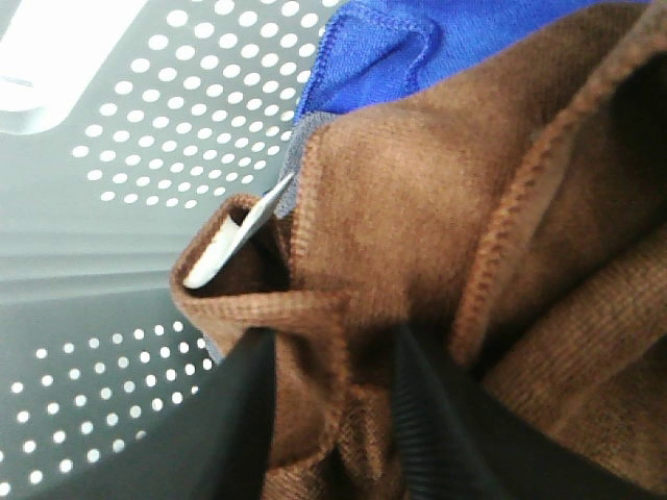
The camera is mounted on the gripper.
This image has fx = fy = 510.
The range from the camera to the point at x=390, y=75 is 19.7 cm.
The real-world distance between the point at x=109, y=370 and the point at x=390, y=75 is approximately 16.3 cm.
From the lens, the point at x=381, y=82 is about 20.0 cm away.
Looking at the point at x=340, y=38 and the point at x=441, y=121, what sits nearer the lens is the point at x=441, y=121.
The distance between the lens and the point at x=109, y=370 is 21.1 cm.
